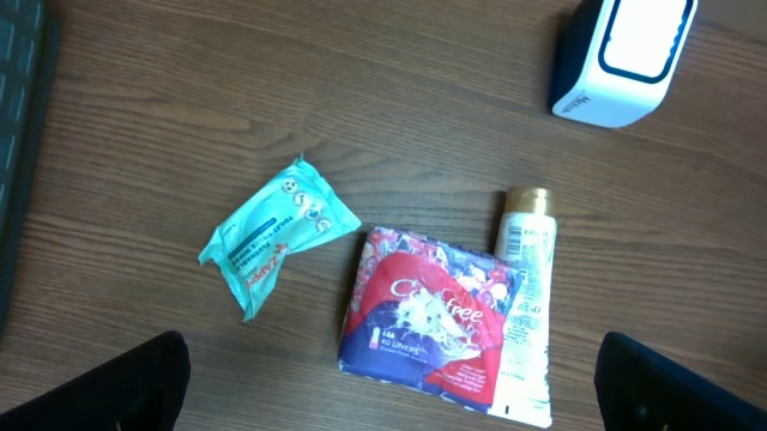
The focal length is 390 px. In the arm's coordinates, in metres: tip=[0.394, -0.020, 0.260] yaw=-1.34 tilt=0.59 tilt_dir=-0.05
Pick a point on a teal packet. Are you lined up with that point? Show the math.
Teal packet: at (294, 216)
Going straight down, the gripper lands at: (328, 283)
Offset right in the picture ~ -0.032 m
Offset up in the picture ~ 0.058 m
Picture right, in the arm's axes = (cos(yaw), sin(yaw)) = (cos(-1.34), sin(-1.34)) = (0.229, -0.973)
Picture up, in the arm's axes = (-sin(yaw), cos(yaw)) = (0.973, 0.229)
Move = offset right * picture right + offset up * picture up = -0.032 * (0.229, -0.973) + 0.058 * (0.973, 0.229) = (0.049, 0.044) m
New position = tip + move = (0.394, -0.020) + (0.049, 0.044) = (0.443, 0.024) m
Distance to move = sqrt(0.049**2 + 0.044**2) = 0.066 m
Lined up (within 0.02 m)? 0.066 >= 0.02, so no
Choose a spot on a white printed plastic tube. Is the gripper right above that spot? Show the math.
White printed plastic tube: at (529, 223)
Going straight down, the gripper lands at: (328, 283)
Offset right in the picture ~ 0.169 m
Offset up in the picture ~ 0.055 m
Picture right, in the arm's axes = (cos(yaw), sin(yaw)) = (cos(-1.34), sin(-1.34)) = (0.229, -0.973)
Picture up, in the arm's axes = (-sin(yaw), cos(yaw)) = (0.973, 0.229)
Move = offset right * picture right + offset up * picture up = 0.169 * (0.229, -0.973) + 0.055 * (0.973, 0.229) = (0.092, -0.152) m
New position = tip + move = (0.394, -0.020) + (0.092, -0.152) = (0.486, -0.172) m
Distance to move = sqrt(0.092**2 + (-0.152)**2) = 0.178 m
Lined up (within 0.02 m)? 0.178 >= 0.02, so no
